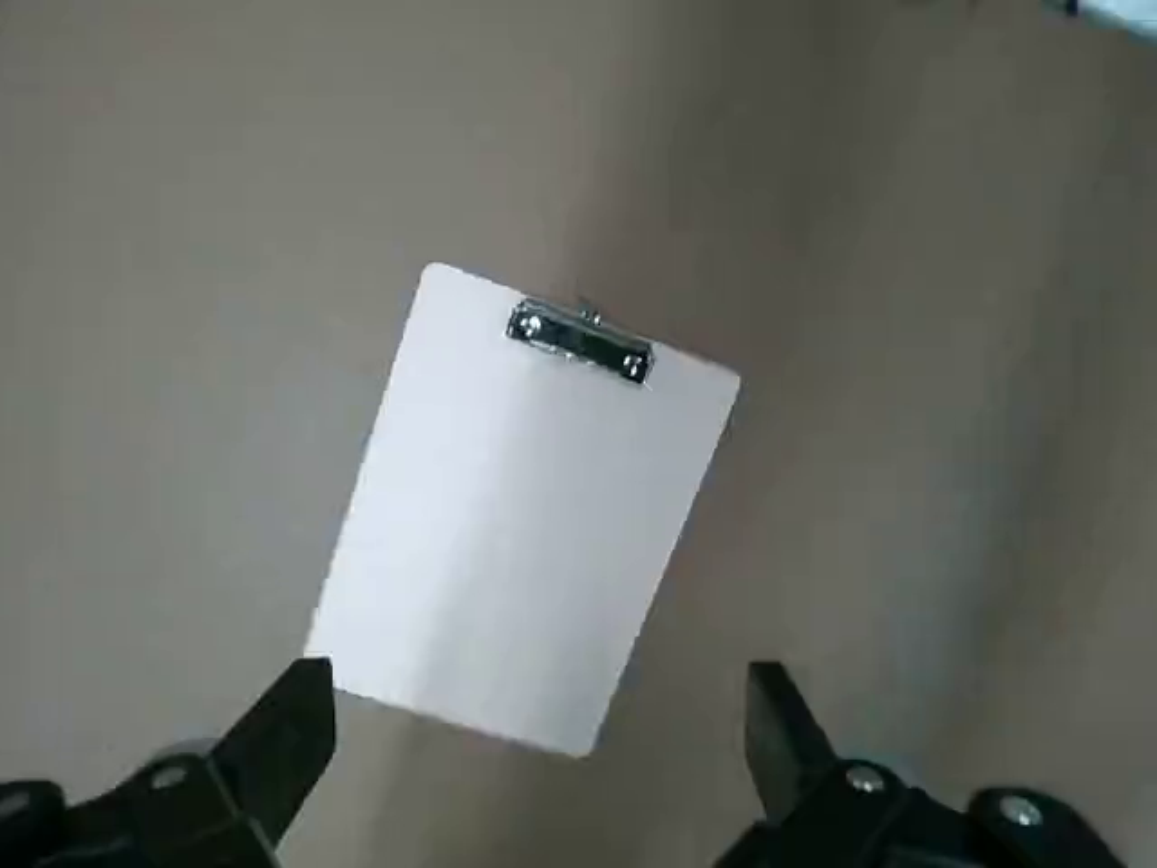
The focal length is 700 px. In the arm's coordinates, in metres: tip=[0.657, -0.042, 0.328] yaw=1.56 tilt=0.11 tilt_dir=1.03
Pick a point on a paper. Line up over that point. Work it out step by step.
Paper: at (517, 527)
Spot straight below the gripper: (533, 432)
Offset right in the picture ≈ -0.012 m
Offset up in the picture ≈ -0.066 m
Picture right, in the arm's axes = (cos(yaw), sin(yaw)) = (cos(1.56), sin(1.56)) = (0.011, 1.000)
Picture up, in the arm's axes = (-sin(yaw), cos(yaw)) = (-1.000, 0.011)
Move = offset right × picture right + offset up × picture up = -0.012 × (0.011, 1.000) + (-0.066) × (-1.000, 0.011) = (0.066, -0.013) m
Goal = tip + move = (0.657, -0.042) + (0.066, -0.013) = (0.723, -0.055) m
Length of the move = √(0.066² + (-0.013)²) = 0.067 m
Already lined up (within 0.02 m)? 0.067 ≥ 0.02, so no
